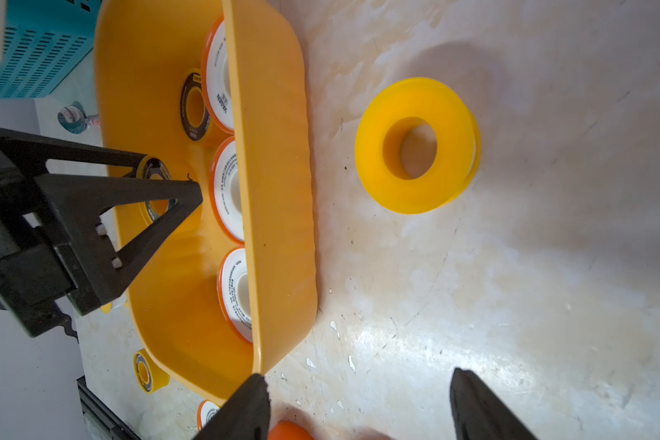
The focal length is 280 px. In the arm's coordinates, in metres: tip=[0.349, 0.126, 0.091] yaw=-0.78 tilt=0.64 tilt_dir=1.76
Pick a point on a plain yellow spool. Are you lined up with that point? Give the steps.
Plain yellow spool: at (417, 100)
Where the gripper would land, going straight down: (433, 311)
Gap right in the picture ~ -0.002 m
Gap up in the picture ~ 0.103 m
Picture right, in the arm's axes = (cos(yaw), sin(yaw)) = (cos(-0.78), sin(-0.78)) = (0.711, -0.703)
Picture up, in the arm's axes = (-sin(yaw), cos(yaw)) = (0.703, 0.711)
Move = gap right * picture right + gap up * picture up = -0.002 * (0.711, -0.703) + 0.103 * (0.703, 0.711) = (0.071, 0.075) m
Target = tip + move = (0.349, 0.126) + (0.071, 0.075) = (0.420, 0.201) m
Distance to move = sqrt(0.071**2 + 0.075**2) = 0.103 m
Lined up (within 0.02 m)? 0.103 >= 0.02, so no
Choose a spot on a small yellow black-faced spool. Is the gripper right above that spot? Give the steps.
Small yellow black-faced spool: at (196, 119)
Where the gripper would land, going straight down: (433, 311)
Gap right in the picture ~ -0.197 m
Gap up in the picture ~ 0.121 m
Picture right, in the arm's axes = (cos(yaw), sin(yaw)) = (cos(-0.78), sin(-0.78)) = (0.711, -0.703)
Picture up, in the arm's axes = (-sin(yaw), cos(yaw)) = (0.703, 0.711)
Move = gap right * picture right + gap up * picture up = -0.197 * (0.711, -0.703) + 0.121 * (0.703, 0.711) = (-0.055, 0.225) m
Target = tip + move = (0.349, 0.126) + (-0.055, 0.225) = (0.294, 0.351) m
Distance to move = sqrt((-0.055)**2 + 0.225**2) = 0.232 m
Lined up (within 0.02 m)? 0.232 >= 0.02, so no
